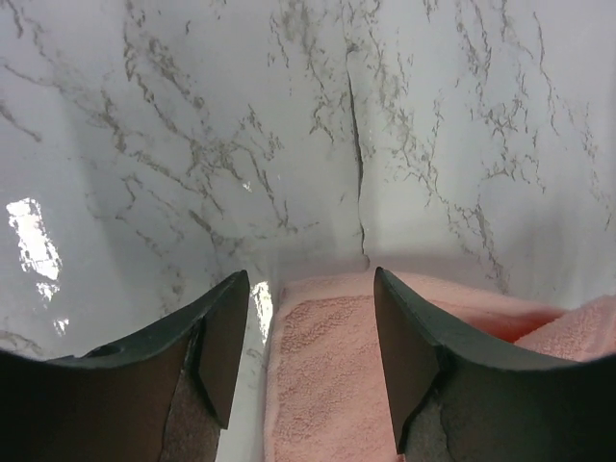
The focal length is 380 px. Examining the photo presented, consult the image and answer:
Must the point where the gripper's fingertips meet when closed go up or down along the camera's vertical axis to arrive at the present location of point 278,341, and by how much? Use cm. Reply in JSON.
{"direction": "down", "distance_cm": 3.0}

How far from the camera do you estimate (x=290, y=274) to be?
0.163m

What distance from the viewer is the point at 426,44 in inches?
6.38

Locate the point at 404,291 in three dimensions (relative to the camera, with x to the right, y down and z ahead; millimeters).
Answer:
(28, 18, 117)

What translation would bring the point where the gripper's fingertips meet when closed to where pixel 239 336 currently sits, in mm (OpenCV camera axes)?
(-24, 17, -21)

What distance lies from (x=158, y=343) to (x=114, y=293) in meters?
0.066

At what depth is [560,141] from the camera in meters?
0.219

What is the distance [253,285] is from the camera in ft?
0.515

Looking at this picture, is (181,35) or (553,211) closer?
(181,35)

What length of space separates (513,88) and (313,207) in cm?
12.5

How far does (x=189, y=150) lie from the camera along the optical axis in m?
0.132

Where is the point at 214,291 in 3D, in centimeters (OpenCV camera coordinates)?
(-3.1, 1.8, 11.8)

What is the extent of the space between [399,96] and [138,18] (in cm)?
10.4

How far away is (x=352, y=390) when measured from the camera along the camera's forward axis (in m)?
0.199

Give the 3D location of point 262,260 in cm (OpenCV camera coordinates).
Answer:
(-2.1, 1.1, 15.5)

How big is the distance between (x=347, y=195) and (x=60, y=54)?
0.365 feet

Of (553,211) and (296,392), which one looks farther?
(553,211)

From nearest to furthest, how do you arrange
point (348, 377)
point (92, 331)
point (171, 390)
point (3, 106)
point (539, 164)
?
1. point (171, 390)
2. point (3, 106)
3. point (92, 331)
4. point (348, 377)
5. point (539, 164)

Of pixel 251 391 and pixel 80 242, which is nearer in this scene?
pixel 80 242

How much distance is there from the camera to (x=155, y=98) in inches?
4.83

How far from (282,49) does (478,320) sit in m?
0.155

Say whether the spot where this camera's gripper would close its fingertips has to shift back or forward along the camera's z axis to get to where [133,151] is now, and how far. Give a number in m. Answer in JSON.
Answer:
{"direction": "back", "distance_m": 0.025}

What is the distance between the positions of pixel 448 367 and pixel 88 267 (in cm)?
11.8

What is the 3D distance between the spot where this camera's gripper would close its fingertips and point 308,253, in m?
0.018

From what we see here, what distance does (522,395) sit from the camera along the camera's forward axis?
4.6 centimetres

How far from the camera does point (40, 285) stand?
0.403ft

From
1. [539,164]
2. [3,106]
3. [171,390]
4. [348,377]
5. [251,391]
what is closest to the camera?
[171,390]
